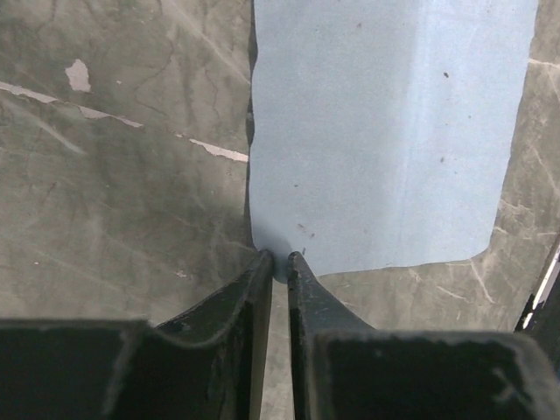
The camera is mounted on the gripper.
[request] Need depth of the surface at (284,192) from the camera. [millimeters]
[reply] 148 millimeters
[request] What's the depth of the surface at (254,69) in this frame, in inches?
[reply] 5.2 inches
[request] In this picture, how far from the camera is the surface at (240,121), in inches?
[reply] 5.3 inches
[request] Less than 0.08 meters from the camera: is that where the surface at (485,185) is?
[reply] nope
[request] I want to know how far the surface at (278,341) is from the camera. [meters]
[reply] 0.167 meters
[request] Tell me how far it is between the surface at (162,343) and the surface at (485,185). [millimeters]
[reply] 189 millimeters
